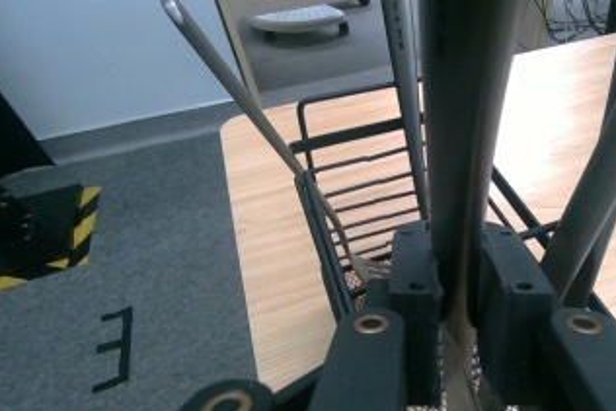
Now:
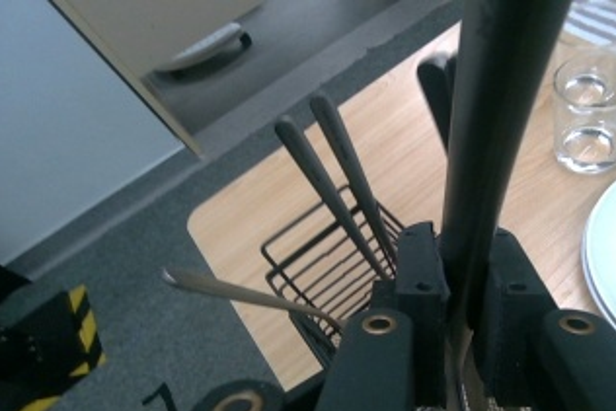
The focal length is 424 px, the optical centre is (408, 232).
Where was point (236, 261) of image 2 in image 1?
[257, 176]
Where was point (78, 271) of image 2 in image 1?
[102, 173]
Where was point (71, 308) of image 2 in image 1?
[78, 203]
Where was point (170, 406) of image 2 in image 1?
[126, 330]
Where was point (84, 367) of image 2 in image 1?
[64, 262]
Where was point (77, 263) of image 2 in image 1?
[103, 165]
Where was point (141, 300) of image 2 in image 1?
[145, 220]
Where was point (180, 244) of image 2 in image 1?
[206, 183]
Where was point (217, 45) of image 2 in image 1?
[315, 23]
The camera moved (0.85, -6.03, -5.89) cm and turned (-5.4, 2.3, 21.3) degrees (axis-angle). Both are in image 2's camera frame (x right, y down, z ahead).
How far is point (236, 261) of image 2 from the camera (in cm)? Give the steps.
Same point in image 1: (257, 176)
Lens distortion: small
Corrected for the turn = (257, 176) rotated by (5.4, -2.3, -21.3) degrees = (218, 198)
Shift in y = 198 - 261 = -63 px
Pixels from centre = 198 - 232 = -34 px
Depth = (focal length · move down - pixels from centre · move ahead) / shift = (424 · (-6.03) - (-34) · (-5.89)) / (-63) = (-2556.72 - 200.26) / (-63) = -2756.98 / (-63) = 43.8 cm
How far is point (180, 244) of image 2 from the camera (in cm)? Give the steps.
Same point in image 1: (206, 183)
Lens distortion: small
Corrected for the turn = (206, 183) rotated by (5.4, -2.3, -21.3) degrees = (172, 224)
Shift in y = 224 - 244 = -20 px
Pixels from centre = 224 - 232 = -8 px
Depth = (focal length · move down - pixels from centre · move ahead) / shift = (424 · (-6.03) - (-8) · (-5.89)) / (-20) = (-2556.72 - 47.12) / (-20) = -2603.84 / (-20) = 130.2 cm
